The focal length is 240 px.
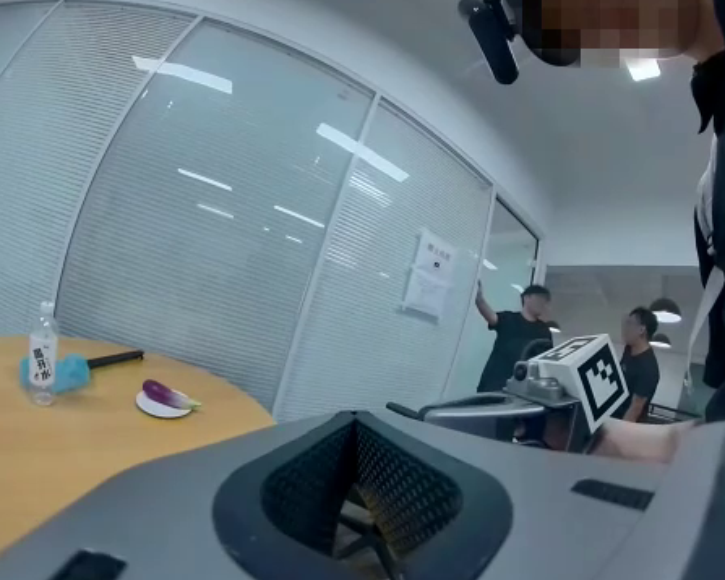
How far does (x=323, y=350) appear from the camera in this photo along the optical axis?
3.770 feet

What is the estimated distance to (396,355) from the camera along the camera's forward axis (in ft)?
4.42

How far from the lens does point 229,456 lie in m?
0.07

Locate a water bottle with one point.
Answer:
(41, 352)

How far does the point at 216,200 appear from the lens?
35.38 inches

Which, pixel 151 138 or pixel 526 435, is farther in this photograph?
pixel 151 138

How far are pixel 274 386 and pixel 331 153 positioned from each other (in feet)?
3.81

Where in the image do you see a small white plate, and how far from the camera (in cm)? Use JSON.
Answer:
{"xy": [161, 407], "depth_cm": 49.3}

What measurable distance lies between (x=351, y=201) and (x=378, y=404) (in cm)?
110.9

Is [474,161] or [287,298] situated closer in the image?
[287,298]

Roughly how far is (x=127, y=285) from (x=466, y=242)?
1.86m

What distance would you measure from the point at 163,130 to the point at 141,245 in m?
0.52

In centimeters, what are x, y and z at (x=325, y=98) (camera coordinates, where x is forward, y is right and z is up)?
(107.6, -18.6, 100.8)

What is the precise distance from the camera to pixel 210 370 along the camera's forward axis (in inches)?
36.15

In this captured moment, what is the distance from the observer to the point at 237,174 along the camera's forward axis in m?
0.93

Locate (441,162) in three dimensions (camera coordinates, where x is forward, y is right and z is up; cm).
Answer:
(144.5, 51.9, 82.2)

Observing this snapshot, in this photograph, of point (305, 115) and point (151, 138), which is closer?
point (151, 138)

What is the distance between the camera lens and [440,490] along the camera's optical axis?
0.06m

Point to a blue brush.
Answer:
(78,373)

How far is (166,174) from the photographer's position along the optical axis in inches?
31.18
